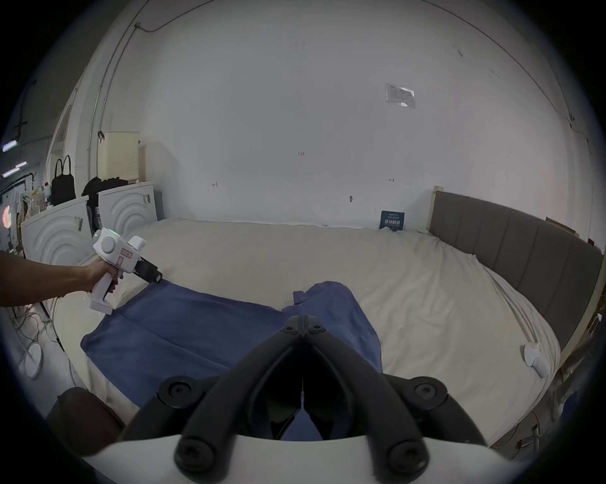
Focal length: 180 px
By my estimate, the point at 263,263 is 0.608 meters from the camera.
Of the point at 384,151 and the point at 189,315, the more remote from the camera is the point at 384,151.
In this image, the depth of the point at 319,278 is roughly 0.533 meters.
The range from the camera to the point at 411,351 is 0.279 meters.
From the lens, the point at 375,254 is about 0.702 meters away.
The camera is separated from the point at 339,301 by 0.408 meters.
The distance from the point at 384,151 to the point at 319,278 is 0.988 meters.
